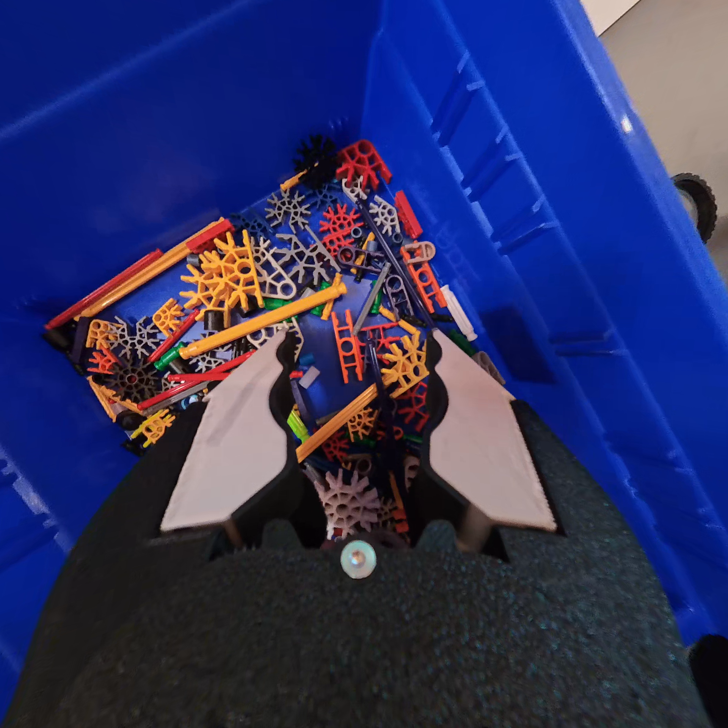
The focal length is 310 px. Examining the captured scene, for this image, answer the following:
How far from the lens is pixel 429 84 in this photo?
10.5 centimetres

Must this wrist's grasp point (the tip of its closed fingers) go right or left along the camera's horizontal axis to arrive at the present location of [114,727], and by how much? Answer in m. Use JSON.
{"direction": "left", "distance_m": 0.030}

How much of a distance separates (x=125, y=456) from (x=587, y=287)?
0.676 ft

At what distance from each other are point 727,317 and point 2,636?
0.681 ft

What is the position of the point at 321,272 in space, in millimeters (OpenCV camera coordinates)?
(-21, -46, 152)

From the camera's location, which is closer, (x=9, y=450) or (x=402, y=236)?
(x=9, y=450)

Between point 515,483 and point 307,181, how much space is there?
6.18 inches

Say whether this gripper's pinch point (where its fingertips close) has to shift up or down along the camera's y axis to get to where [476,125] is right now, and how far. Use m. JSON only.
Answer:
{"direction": "up", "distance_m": 0.062}

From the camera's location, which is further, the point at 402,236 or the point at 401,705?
the point at 402,236

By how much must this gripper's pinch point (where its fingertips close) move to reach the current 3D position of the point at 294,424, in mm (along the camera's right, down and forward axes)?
(-36, 46, 5)

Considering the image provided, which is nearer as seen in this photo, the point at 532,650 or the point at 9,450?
the point at 532,650

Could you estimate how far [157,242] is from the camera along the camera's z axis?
0.146 m

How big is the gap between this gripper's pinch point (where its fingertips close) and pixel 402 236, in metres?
0.055

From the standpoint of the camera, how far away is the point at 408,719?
3.7 centimetres

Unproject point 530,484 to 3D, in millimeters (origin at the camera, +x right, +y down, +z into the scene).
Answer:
(37, 27, 68)

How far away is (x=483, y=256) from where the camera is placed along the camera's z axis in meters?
0.128

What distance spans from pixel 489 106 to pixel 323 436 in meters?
0.141

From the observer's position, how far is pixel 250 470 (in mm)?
71

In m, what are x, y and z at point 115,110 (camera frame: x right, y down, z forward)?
(-0.072, -0.073, 0.088)

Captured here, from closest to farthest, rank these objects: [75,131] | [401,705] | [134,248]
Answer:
[401,705]
[75,131]
[134,248]

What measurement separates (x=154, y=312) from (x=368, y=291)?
4.33 inches

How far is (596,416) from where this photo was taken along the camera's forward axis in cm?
12.4

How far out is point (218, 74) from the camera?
0.312 feet

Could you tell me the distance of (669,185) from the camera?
69 millimetres

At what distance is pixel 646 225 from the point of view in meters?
0.075

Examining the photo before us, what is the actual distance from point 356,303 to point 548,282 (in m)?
0.089

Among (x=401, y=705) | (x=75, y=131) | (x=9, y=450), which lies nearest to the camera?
(x=401, y=705)
